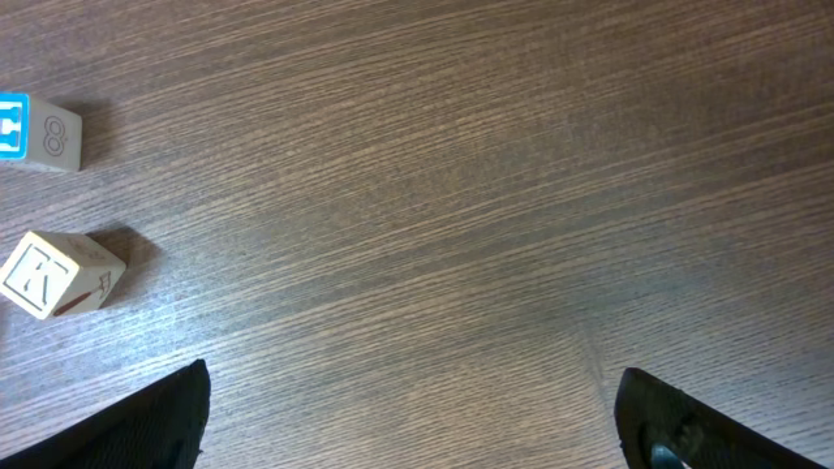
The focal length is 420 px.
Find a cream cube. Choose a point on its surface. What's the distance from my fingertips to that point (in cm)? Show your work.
Where the fingertips would meet: pixel (412, 388), depth ≈ 9.5 cm
Cream cube: pixel (61, 272), depth ≈ 18.6 cm
Ahead = object depth - fingertip depth = 18.6 - 9.5 = 9.1 cm
Right of the fingertips ≈ -15.6 cm
Down from the fingertips ≈ -1.7 cm
Distance = √(ahead² + right² + down²) = √(9.1² + (-15.6)² + (-1.7)²) = 18.1 cm
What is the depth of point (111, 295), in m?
0.215
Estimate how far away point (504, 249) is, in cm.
21.3
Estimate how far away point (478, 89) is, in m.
0.220
